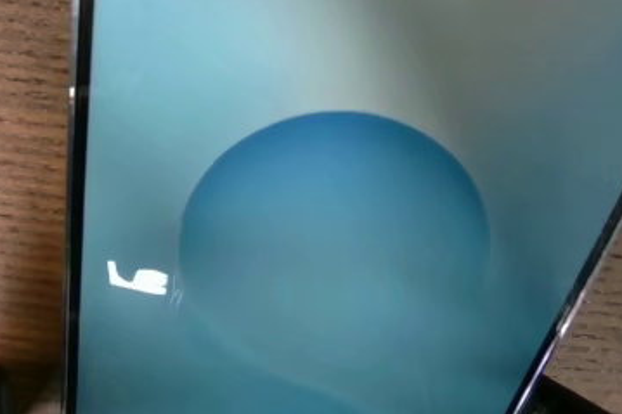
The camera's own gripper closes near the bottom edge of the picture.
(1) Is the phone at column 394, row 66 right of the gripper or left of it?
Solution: Pretty sure it's right.
